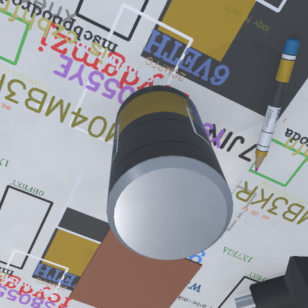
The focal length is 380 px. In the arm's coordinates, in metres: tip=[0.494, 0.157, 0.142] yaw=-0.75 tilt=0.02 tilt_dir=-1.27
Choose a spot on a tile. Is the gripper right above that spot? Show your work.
Tile: at (132, 278)
Going straight down, the gripper lands at: (132, 45)
Gap right in the image ≈ 0.006 m
Gap up in the image ≈ -0.227 m
Image right, in the arm's axes = (cos(yaw), sin(yaw)) = (cos(-0.75), sin(-0.75)) = (0.732, -0.682)
Image up, in the arm's axes = (-sin(yaw), cos(yaw)) = (0.682, 0.732)
Move = gap right · image right + gap up · image up = 0.006 · (0.732, -0.682) + (-0.227) · (0.682, 0.732) = (-0.150, -0.170) m
New position = tip + move = (0.494, 0.157) + (-0.150, -0.170) = (0.344, -0.013) m
Length of the move = √((-0.150)² + (-0.170)²) = 0.227 m
Lined up (within 0.02 m)? 0.227 ≥ 0.02, so no
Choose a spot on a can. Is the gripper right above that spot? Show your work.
Can: at (165, 177)
Going straight down, the gripper lands at: (132, 45)
Gap right in the image ≈ 0.017 m
Gap up in the image ≈ -0.037 m
Image right, in the arm's axes = (cos(yaw), sin(yaw)) = (cos(-0.75), sin(-0.75)) = (0.732, -0.682)
Image up, in the arm's axes = (-sin(yaw), cos(yaw)) = (0.682, 0.732)
Move = gap right · image right + gap up · image up = 0.017 · (0.732, -0.682) + (-0.037) · (0.682, 0.732) = (-0.013, -0.039) m
New position = tip + move = (0.494, 0.157) + (-0.013, -0.039) = (0.481, 0.118) m
Length of the move = √((-0.013)² + (-0.039)²) = 0.041 m
Lined up (within 0.02 m)? 0.041 ≥ 0.02, so no
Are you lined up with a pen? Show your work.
Pen: at (277, 99)
Going straight down, the gripper lands at: (132, 45)
Gap right in the image ≈ 0.108 m
Gap up in the image ≈ -0.034 m
Image right, in the arm's axes = (cos(yaw), sin(yaw)) = (cos(-0.75), sin(-0.75)) = (0.732, -0.682)
Image up, in the arm's axes = (-sin(yaw), cos(yaw)) = (0.682, 0.732)
Move = gap right · image right + gap up · image up = 0.108 · (0.732, -0.682) + (-0.034) · (0.682, 0.732) = (0.056, -0.099) m
New position = tip + move = (0.494, 0.157) + (0.056, -0.099) = (0.550, 0.058) m
Length of the move = √(0.056² + (-0.099)²) = 0.114 m
Lined up (within 0.02 m)? 0.114 ≥ 0.02, so no
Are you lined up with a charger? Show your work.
Charger: at (267, 295)
Going straight down, the gripper lands at: (132, 45)
Gap right in the image ≈ 0.134 m
Gap up in the image ≈ -0.223 m
Image right, in the arm's axes = (cos(yaw), sin(yaw)) = (cos(-0.75), sin(-0.75)) = (0.732, -0.682)
Image up, in the arm's axes = (-sin(yaw), cos(yaw)) = (0.682, 0.732)
Move = gap right · image right + gap up · image up = 0.134 · (0.732, -0.682) + (-0.223) · (0.682, 0.732) = (-0.054, -0.255) m
New position = tip + move = (0.494, 0.157) + (-0.054, -0.255) = (0.440, -0.098) m
Length of the move = √((-0.054)² + (-0.255)²) = 0.261 m
Lined up (within 0.02 m)? 0.261 ≥ 0.02, so no
